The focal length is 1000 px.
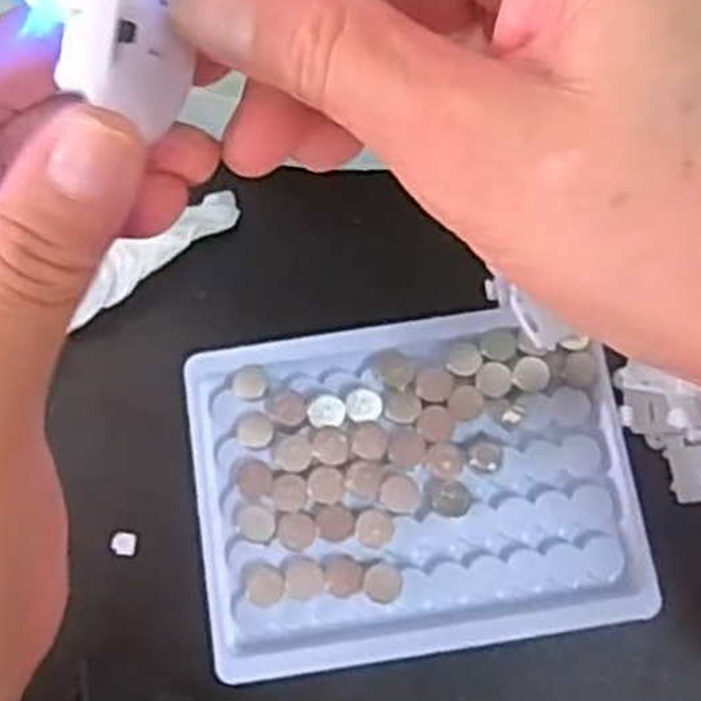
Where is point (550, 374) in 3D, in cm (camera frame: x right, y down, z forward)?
(6.2, 0.7, 30.9)

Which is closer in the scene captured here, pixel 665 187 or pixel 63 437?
pixel 665 187

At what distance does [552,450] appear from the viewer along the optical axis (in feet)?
1.019

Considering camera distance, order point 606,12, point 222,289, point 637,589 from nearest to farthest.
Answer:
1. point 606,12
2. point 637,589
3. point 222,289

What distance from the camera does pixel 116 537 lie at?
30.6cm

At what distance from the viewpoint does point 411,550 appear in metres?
0.302

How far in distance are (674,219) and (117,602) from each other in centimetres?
22.8

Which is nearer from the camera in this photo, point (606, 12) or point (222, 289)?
point (606, 12)

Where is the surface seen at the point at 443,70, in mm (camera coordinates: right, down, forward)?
(13, -40, 143)

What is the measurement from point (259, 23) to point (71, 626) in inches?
8.13

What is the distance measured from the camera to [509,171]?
0.137m

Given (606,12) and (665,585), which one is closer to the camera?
(606,12)

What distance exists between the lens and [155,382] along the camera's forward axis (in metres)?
0.318

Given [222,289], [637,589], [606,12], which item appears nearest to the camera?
[606,12]

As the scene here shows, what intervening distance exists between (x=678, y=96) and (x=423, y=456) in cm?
18.9

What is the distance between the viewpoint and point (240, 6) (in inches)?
6.38

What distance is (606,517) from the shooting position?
0.306m

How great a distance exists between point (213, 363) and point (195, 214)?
0.049 m

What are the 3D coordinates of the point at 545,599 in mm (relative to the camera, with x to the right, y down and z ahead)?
(58, 74, 302)

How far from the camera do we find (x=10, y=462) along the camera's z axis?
0.528ft

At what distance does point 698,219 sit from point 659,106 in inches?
0.61

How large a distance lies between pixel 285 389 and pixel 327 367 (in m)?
0.017

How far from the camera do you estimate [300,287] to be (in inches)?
13.77
